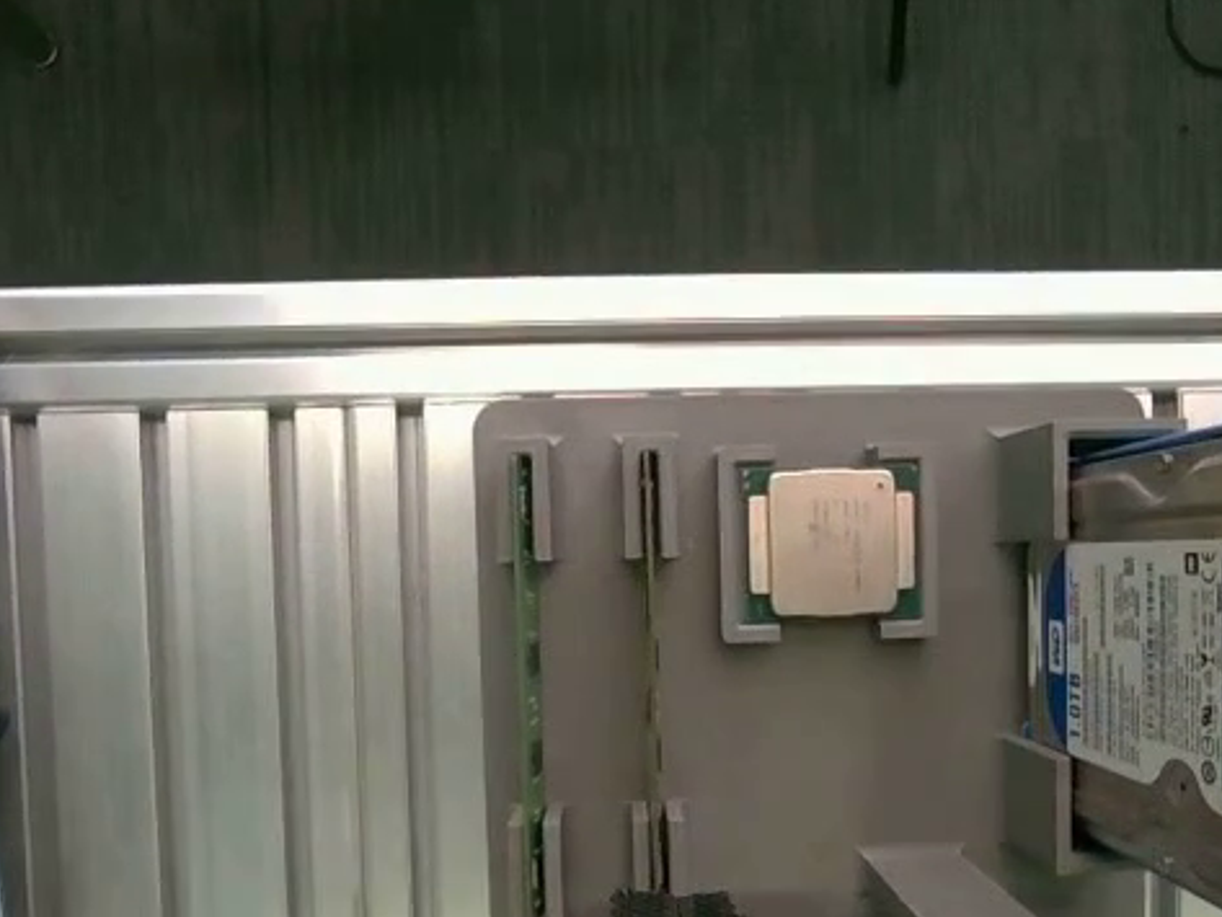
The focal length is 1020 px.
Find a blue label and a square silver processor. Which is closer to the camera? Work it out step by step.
Blue label: pixel (1192, 685), depth ≈ 22.4 cm
Square silver processor: pixel (822, 541), depth ≈ 29.9 cm
Comparison: 22.4 < 29.9
Closer to the camera: blue label
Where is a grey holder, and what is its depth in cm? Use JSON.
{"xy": [843, 778], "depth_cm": 31.6}
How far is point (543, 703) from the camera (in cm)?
31.1
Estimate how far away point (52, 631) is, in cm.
31.4
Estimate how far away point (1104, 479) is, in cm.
26.1
